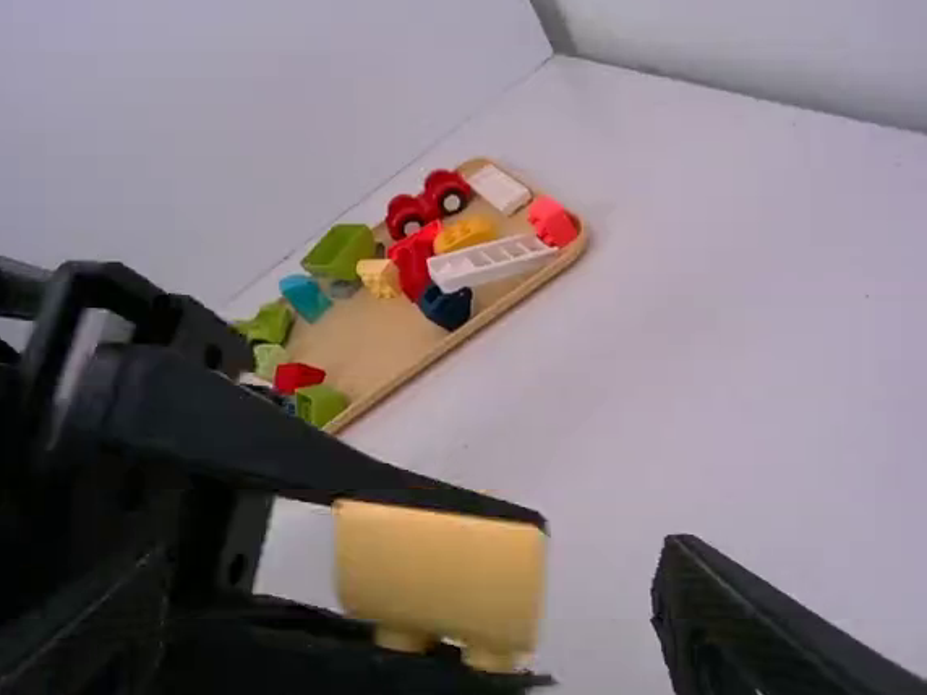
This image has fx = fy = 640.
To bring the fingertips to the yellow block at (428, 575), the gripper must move 2mm right, 3mm down and 2mm forward.
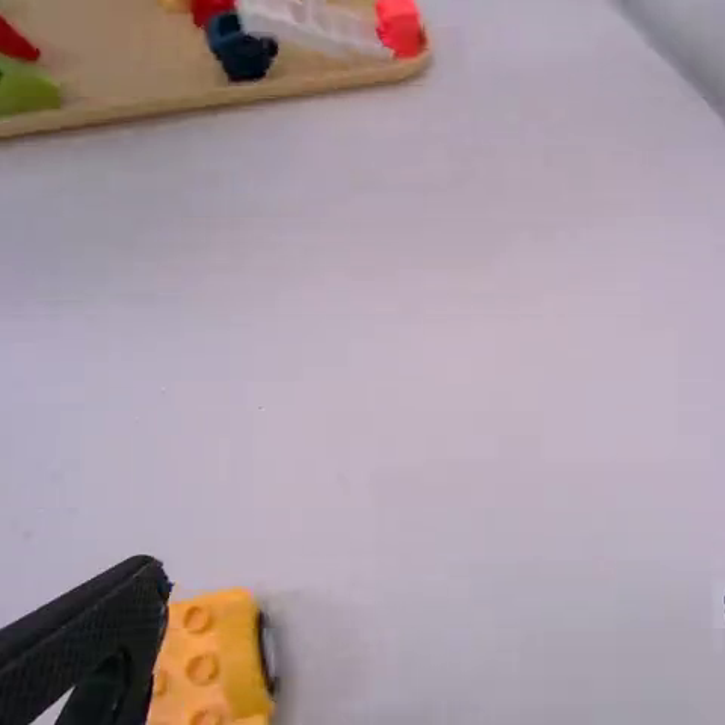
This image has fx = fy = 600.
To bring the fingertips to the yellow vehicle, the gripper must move 75mm left, 92mm down and 58mm forward.
